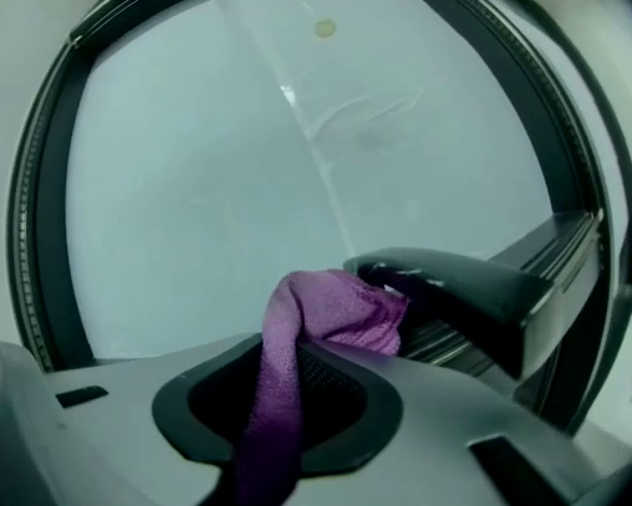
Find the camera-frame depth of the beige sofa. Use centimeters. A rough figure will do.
Not in this picture.
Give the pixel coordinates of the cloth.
<319, 312>
